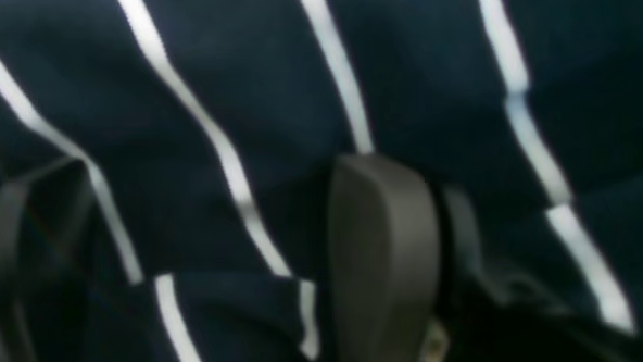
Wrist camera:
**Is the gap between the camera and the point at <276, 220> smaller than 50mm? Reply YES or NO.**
NO

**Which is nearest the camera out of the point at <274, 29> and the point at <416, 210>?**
the point at <416, 210>

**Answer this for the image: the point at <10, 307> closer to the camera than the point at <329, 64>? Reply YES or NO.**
YES

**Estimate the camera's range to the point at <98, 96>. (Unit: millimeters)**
102mm

